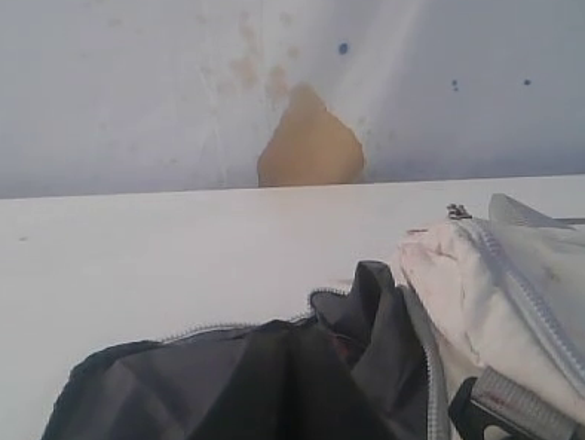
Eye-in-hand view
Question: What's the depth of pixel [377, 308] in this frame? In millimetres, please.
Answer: 400 mm.

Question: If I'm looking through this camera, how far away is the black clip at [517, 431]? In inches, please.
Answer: 11.9 in.

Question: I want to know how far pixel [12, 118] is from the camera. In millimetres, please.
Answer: 760 mm.

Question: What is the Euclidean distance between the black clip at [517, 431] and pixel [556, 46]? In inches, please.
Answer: 20.9 in.

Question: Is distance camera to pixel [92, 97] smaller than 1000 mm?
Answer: Yes.

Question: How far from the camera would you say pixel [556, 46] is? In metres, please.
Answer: 0.732 m.

